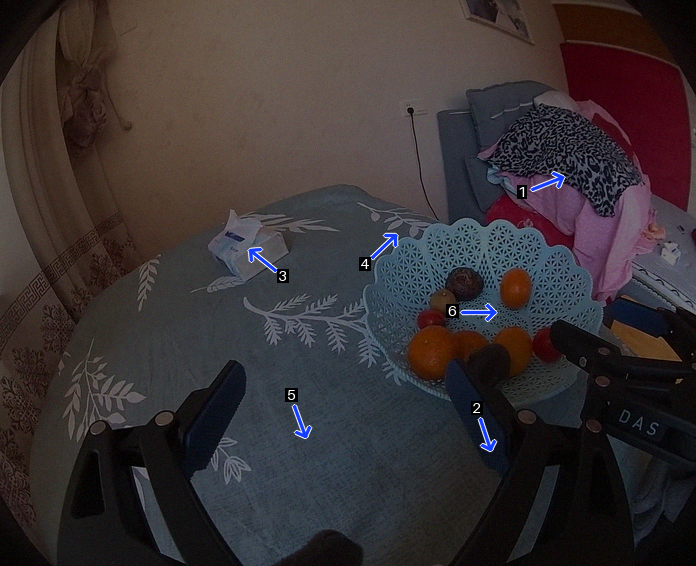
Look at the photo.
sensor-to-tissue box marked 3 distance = 14.9 inches
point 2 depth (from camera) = 2.5 inches
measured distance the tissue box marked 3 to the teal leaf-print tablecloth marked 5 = 11.0 inches
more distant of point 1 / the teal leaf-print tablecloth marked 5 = point 1
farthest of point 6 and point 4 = point 4
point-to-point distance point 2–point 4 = 14.2 inches
